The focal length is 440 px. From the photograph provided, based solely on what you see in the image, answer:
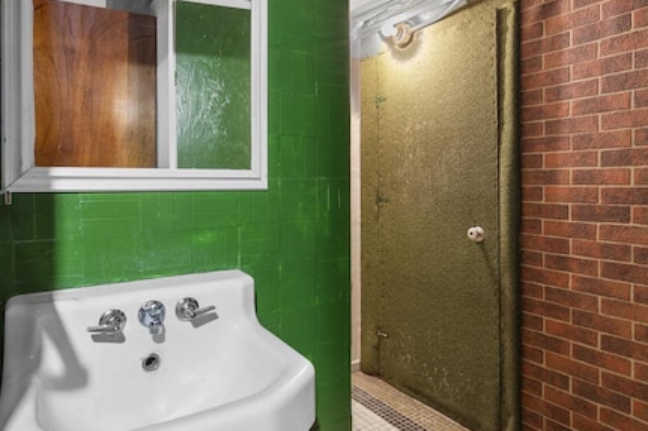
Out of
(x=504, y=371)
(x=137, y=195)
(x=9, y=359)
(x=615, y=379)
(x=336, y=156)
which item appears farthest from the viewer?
(x=504, y=371)

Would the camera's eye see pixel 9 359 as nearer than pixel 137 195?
Yes

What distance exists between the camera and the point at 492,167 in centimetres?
209

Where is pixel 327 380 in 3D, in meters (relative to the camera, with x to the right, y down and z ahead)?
(0.01, 0.54, 1.48)

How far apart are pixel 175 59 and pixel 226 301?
676 millimetres

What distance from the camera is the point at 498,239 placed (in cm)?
209

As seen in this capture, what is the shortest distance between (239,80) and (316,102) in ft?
0.84

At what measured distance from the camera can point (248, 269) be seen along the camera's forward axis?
1.30 metres

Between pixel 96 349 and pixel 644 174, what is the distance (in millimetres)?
1863

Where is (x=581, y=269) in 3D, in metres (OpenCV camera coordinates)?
(1.07, 0.22, 1.87)

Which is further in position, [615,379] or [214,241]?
[615,379]

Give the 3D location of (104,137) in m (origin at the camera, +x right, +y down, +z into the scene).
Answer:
(-0.56, -0.20, 1.11)

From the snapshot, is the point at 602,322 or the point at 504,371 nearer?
the point at 602,322

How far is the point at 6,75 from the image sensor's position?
97 cm

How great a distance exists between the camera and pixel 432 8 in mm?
2254

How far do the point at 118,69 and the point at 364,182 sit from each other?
194 cm

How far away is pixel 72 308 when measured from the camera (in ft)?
3.25

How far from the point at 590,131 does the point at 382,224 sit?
1.28 m

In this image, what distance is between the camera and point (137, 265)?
3.74 ft

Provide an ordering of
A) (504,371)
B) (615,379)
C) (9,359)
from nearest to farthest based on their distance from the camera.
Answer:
(9,359)
(615,379)
(504,371)

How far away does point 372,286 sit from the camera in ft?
9.48

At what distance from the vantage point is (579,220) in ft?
6.08

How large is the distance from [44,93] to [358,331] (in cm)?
245
